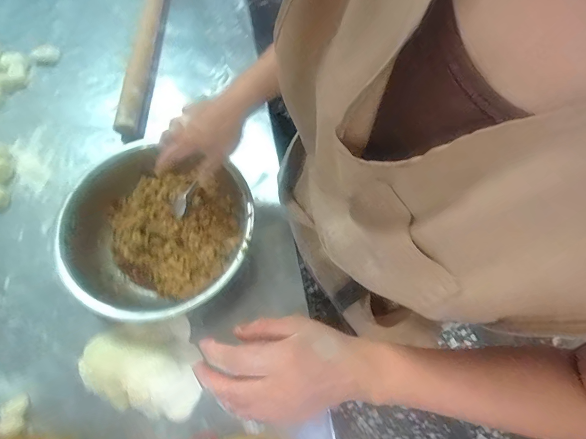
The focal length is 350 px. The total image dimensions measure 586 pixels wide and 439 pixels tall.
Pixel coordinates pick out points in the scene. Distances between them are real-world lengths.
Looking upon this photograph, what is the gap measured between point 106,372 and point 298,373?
0.34 meters

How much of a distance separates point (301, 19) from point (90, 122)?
0.57 metres

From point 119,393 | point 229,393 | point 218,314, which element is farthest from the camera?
point 218,314

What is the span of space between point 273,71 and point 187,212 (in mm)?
243

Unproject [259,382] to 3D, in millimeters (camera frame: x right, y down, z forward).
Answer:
(-26, 126, 274)

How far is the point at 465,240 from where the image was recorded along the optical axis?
0.651ft

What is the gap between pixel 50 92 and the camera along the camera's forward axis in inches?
26.71

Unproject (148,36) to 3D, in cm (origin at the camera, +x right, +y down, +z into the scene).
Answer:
(-30.6, -38.6, 74.8)

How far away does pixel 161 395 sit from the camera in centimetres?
48.5

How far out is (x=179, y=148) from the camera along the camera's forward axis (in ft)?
1.56

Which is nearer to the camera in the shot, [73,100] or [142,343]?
[142,343]

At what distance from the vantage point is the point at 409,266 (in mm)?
230

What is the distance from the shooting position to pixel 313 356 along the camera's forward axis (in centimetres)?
28.9

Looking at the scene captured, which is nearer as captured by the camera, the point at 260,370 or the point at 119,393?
the point at 260,370

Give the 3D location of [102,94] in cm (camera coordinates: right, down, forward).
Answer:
(-38.3, -25.1, 71.0)

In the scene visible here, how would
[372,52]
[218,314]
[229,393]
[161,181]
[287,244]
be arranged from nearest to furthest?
[372,52]
[229,393]
[161,181]
[218,314]
[287,244]

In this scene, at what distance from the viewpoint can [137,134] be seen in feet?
2.18

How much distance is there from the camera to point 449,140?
182mm

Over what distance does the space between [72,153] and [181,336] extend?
1.307 feet

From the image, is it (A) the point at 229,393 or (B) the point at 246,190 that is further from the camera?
(B) the point at 246,190

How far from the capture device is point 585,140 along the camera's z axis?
149mm

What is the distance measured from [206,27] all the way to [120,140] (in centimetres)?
31.6

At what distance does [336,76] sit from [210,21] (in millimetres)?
649
